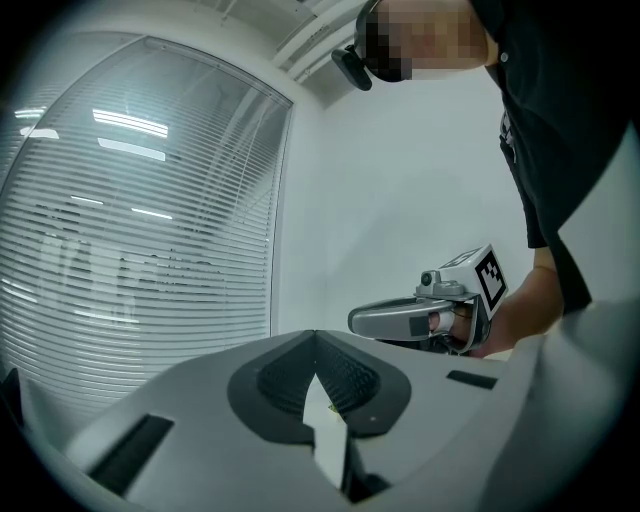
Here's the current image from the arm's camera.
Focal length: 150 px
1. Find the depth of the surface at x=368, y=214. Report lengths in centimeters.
Depth: 62.5 cm.
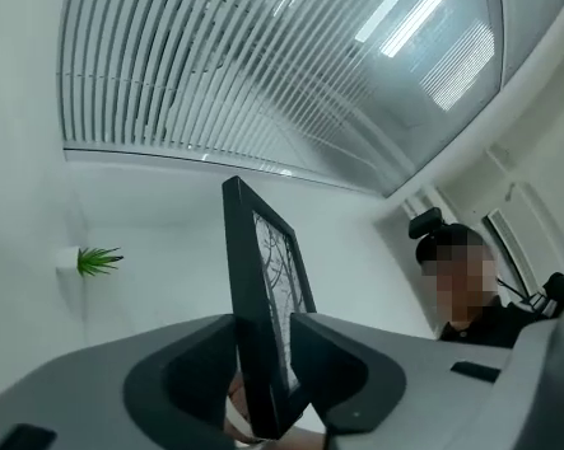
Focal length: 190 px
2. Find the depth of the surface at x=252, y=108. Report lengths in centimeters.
Depth: 43.3 cm.
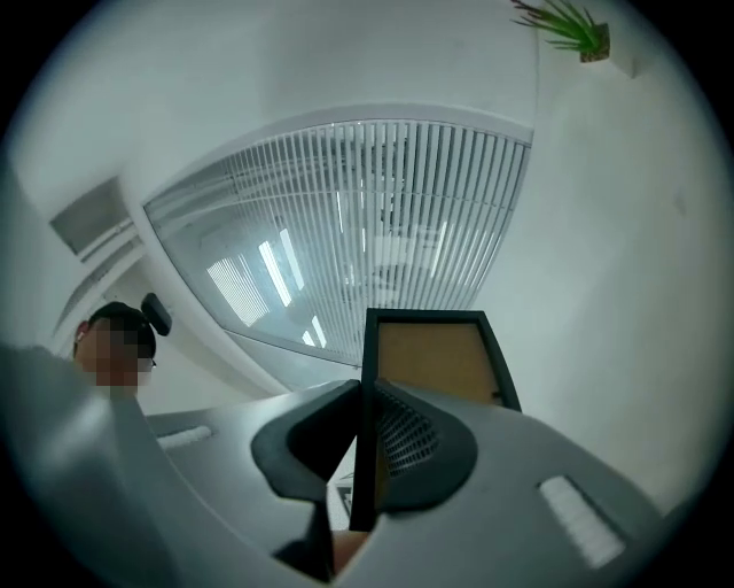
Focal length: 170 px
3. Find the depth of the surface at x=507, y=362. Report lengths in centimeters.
Depth: 28.2 cm.
